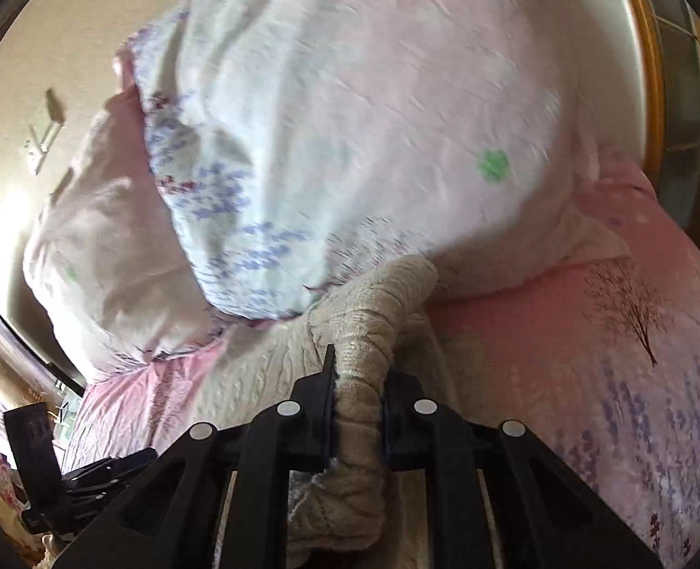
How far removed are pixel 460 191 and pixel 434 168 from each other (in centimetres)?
2.3

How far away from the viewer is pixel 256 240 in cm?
22.2

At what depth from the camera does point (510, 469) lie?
0.050 m

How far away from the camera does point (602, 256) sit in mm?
199

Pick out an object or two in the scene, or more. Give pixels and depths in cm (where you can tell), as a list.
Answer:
- pillows [358, 140]: 16.2 cm
- pink floral bedsheet [591, 373]: 14.7 cm
- cream cable-knit sweater [367, 345]

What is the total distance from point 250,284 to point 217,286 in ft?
0.138

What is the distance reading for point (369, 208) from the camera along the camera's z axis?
18.5 cm

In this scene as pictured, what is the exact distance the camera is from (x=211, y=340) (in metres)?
0.332

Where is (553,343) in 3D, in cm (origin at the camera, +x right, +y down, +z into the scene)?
(15.9, 4.7, 17.9)

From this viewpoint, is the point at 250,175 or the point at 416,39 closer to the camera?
the point at 416,39

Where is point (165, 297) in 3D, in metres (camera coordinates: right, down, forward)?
(-0.217, 0.016, 0.288)

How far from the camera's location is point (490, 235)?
0.593 feet

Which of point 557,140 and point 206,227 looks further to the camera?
point 206,227

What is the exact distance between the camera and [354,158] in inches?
6.64

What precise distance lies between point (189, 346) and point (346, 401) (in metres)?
0.323

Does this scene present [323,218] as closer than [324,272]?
Yes

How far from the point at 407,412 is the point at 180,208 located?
24.0cm

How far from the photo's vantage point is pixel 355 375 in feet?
0.306
